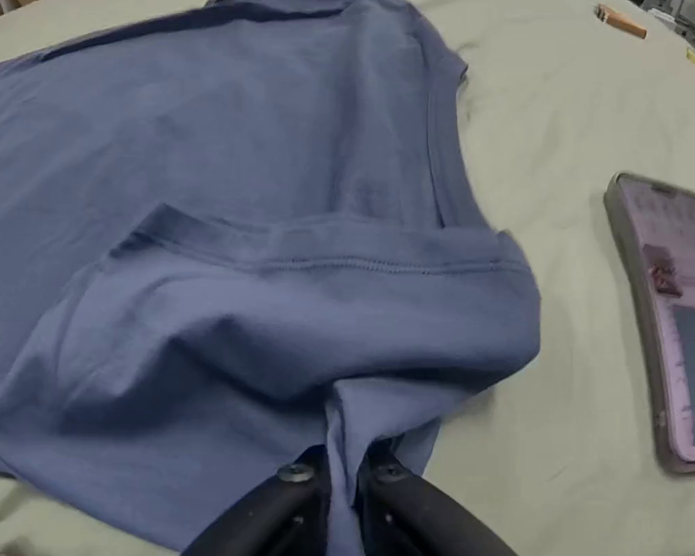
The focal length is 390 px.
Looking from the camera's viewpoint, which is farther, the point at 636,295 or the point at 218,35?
the point at 218,35

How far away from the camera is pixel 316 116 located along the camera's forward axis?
9.49 inches

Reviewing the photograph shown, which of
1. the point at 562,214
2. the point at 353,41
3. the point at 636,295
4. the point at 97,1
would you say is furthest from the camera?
the point at 97,1

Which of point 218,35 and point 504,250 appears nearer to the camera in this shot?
point 504,250

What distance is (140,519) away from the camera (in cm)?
9.3

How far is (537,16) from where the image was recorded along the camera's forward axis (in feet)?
1.29

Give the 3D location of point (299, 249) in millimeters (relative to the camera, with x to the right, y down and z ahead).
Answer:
(-16, -9, 128)

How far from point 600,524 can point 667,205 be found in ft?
0.58

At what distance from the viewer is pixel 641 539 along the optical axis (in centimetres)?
10.4

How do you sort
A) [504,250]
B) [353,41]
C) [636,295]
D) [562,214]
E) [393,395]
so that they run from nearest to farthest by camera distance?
[393,395], [504,250], [636,295], [562,214], [353,41]

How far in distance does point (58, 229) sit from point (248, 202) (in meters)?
0.12

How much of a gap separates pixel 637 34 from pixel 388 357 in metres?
0.69

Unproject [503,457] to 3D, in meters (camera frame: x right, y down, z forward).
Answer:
(0.057, 0.067, 0.128)

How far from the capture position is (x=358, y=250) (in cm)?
12.5

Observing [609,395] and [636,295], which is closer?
[609,395]

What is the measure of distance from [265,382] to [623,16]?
752 mm

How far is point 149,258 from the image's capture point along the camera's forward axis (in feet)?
0.43

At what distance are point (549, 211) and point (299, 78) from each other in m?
0.20

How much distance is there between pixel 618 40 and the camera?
387mm

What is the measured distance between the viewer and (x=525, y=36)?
0.34m

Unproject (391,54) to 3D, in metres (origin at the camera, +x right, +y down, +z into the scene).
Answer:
(0.034, -0.174, 0.273)

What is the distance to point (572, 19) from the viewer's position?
413mm

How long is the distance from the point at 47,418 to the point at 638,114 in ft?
1.48
